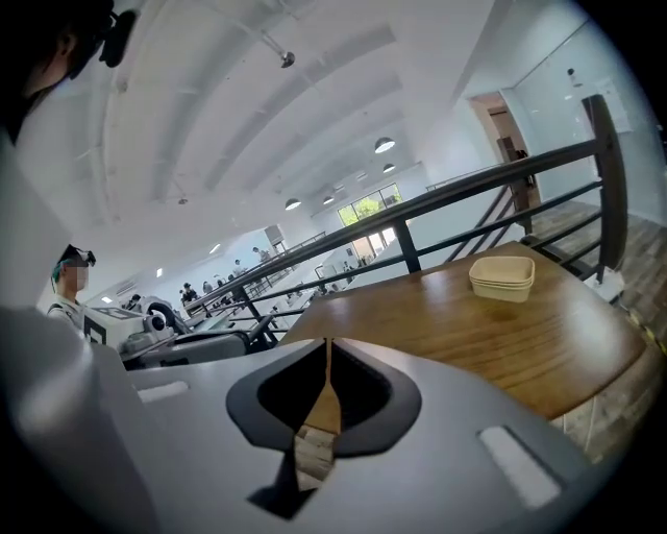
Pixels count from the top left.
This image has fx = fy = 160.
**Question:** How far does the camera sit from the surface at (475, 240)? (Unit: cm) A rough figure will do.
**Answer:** 161

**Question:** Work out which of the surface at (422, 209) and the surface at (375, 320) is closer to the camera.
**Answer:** surface at (375, 320)

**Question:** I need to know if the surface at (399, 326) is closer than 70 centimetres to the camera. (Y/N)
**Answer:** Y

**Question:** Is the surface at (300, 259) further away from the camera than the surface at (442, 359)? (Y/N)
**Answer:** Y

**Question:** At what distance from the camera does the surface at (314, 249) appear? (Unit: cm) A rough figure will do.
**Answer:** 85

